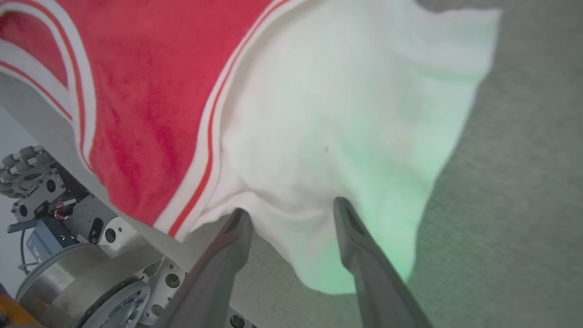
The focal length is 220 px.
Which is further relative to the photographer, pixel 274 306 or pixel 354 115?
pixel 274 306

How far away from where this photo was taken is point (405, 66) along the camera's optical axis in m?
0.09

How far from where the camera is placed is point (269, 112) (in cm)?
11.0

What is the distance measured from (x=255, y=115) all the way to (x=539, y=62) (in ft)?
0.41

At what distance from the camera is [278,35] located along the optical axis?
0.10m

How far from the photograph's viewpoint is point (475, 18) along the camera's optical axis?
0.284ft

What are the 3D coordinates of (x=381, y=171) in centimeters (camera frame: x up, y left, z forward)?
(-0.4, -4.1, 10.1)

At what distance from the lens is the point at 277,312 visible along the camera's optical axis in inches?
5.24

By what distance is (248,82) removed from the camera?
4.35 inches

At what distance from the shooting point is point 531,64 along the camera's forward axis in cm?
8.7

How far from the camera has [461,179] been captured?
99mm

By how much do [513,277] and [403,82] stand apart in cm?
10.6

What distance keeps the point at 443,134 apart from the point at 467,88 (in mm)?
21

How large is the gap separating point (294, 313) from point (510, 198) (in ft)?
0.41

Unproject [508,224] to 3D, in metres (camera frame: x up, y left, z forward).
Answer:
(-0.027, -0.098, 0.097)

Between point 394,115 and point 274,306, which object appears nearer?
point 394,115

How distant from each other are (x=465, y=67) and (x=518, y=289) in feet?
0.35

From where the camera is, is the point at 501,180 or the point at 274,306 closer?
the point at 501,180

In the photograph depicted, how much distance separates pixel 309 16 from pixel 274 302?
5.95 inches

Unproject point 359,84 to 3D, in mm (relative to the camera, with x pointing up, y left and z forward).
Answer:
(36, -31, 100)

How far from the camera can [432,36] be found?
0.289ft
